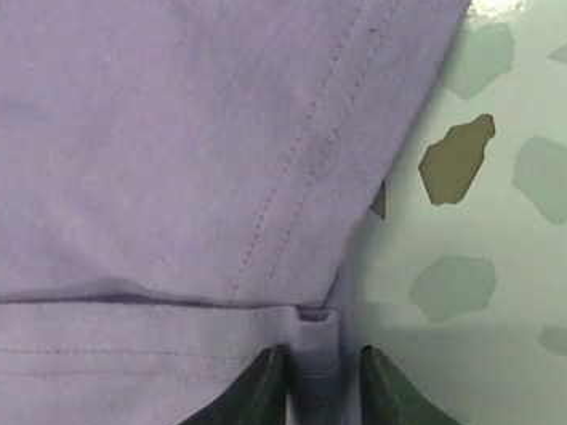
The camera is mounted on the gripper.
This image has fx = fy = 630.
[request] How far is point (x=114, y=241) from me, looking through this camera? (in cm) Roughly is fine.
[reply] About 16 cm
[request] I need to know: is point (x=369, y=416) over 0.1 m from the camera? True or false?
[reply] True
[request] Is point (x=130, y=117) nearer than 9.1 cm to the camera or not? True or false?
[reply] False
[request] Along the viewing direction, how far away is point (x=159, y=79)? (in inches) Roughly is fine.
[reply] About 6 in
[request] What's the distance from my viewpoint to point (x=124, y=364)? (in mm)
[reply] About 163 mm
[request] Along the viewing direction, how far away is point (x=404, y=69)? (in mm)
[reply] About 129 mm
